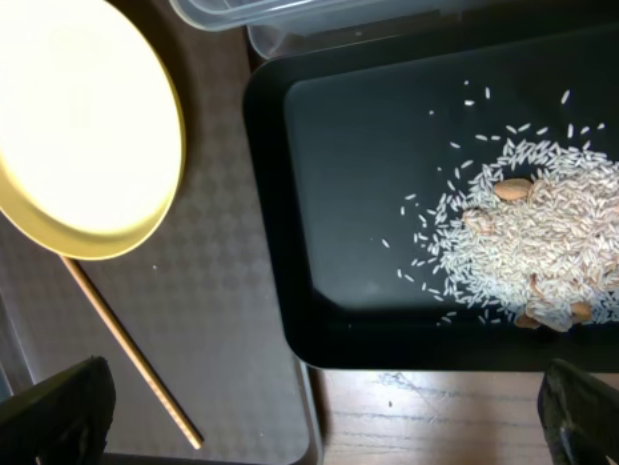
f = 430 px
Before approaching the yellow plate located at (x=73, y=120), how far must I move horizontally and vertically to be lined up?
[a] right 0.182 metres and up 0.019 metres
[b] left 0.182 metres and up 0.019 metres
[b] left 0.182 metres and up 0.019 metres
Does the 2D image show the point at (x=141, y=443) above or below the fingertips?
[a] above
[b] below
[b] below
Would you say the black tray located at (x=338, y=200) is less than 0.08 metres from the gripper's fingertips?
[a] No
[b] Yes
[a] No
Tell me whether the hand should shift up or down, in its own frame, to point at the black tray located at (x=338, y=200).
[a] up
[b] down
[b] down
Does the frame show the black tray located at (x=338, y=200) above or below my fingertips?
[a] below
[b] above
[b] above
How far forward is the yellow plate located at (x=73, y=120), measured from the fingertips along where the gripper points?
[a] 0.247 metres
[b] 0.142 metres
[a] 0.247 metres
